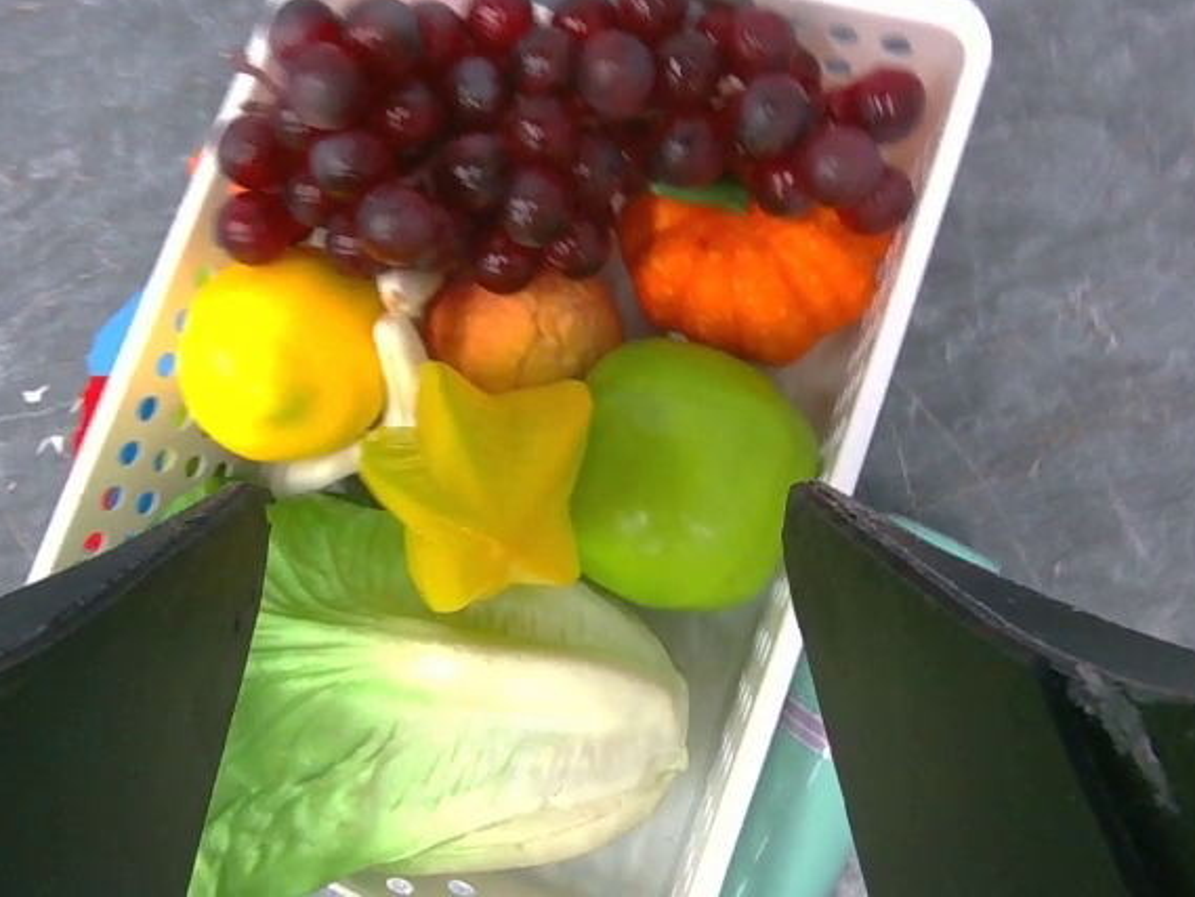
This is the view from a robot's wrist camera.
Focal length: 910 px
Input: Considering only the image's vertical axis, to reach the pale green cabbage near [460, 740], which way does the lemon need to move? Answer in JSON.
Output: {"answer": "down"}
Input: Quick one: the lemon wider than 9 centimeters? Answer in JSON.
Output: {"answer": false}
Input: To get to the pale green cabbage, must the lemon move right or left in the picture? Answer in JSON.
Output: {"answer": "right"}
